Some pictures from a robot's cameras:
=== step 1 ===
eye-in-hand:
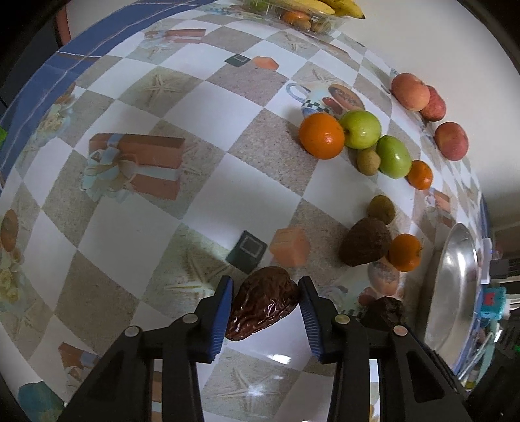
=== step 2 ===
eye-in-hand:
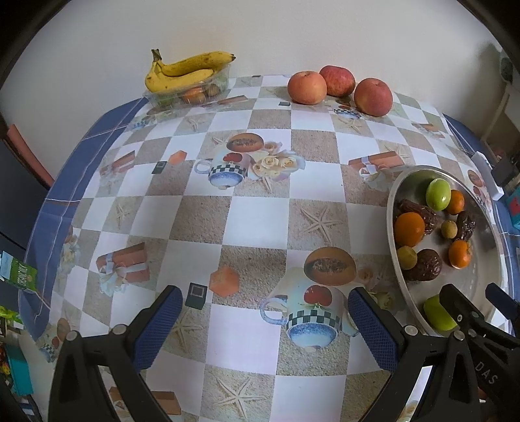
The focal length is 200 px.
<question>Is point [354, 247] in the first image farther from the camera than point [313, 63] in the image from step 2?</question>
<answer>no</answer>
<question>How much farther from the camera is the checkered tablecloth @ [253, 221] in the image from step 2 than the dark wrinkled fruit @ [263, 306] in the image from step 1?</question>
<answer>111 millimetres</answer>
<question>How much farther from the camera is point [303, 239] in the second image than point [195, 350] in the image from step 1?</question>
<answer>141 millimetres</answer>
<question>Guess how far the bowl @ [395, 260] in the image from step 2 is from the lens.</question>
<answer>approximately 151 millimetres</answer>
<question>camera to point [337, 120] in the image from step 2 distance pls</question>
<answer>approximately 278 millimetres</answer>
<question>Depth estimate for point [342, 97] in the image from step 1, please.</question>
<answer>approximately 187 millimetres</answer>
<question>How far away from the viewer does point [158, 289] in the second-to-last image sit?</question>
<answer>approximately 116 millimetres</answer>
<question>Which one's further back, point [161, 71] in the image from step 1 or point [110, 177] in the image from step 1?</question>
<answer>point [161, 71] in the image from step 1</answer>
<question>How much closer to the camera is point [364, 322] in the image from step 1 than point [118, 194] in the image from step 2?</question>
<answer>114 millimetres</answer>
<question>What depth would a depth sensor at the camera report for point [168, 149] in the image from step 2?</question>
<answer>approximately 282 millimetres</answer>
